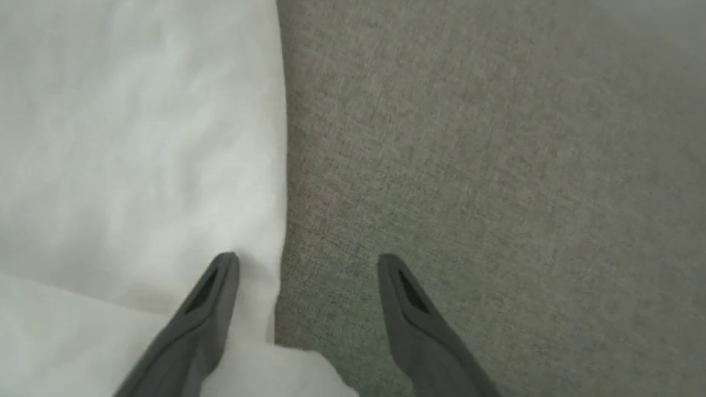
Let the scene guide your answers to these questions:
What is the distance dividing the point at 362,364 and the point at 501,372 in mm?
55

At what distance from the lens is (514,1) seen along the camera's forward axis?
0.176 m

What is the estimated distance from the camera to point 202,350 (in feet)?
0.236

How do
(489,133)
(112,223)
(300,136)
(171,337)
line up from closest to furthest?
(171,337) < (112,223) < (300,136) < (489,133)

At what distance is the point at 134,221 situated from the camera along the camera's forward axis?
0.314 ft

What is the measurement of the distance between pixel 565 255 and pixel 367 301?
0.290ft

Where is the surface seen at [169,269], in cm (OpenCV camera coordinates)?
(-5.3, 2.1, 9.8)

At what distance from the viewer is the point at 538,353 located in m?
0.144

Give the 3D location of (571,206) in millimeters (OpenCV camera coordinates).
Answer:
(91, 4, 162)

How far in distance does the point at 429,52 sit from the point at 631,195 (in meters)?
0.114

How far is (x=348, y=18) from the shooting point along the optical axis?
0.140 meters

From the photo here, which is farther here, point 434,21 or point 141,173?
point 434,21

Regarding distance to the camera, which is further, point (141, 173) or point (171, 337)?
point (141, 173)

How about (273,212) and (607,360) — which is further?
(607,360)

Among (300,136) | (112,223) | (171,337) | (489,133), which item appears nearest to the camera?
(171,337)

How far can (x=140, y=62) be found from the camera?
0.103 meters

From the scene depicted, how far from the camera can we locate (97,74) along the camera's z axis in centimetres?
10.0

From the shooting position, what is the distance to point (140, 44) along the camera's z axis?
10.4cm

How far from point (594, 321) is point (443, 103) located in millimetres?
109

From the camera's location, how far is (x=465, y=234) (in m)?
0.141

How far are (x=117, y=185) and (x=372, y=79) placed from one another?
9.5 centimetres

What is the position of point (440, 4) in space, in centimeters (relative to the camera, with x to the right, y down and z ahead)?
(3.6, -8.1, 15.9)
